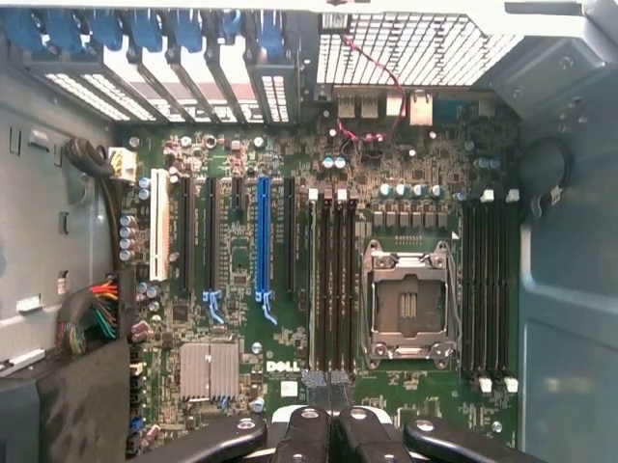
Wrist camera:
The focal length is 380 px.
> What is the depth value of the spot at pixel (x=110, y=300), in cm?
Looks like 28.1 cm.
> Distance of the spot at pixel (x=154, y=237) relative to the CPU socket near (x=410, y=307), in cm?
Close to 21.0 cm.
> The spot at pixel (x=524, y=333) is less than 56 cm from camera, true? Write 1 for yes and 0 for no.
1
> dist the spot at pixel (x=37, y=33) to the spot at pixel (x=524, y=333), in cm?
37.7 cm
> Distance of the CPU socket near (x=410, y=307) from the lens, in cm?
I'd say 30.7 cm.
> Let me know the depth of the spot at pixel (x=154, y=237). Use cm.
It's about 29.4 cm away.
> the depth at the spot at pixel (x=468, y=113), in cm?
I'd say 30.7 cm.
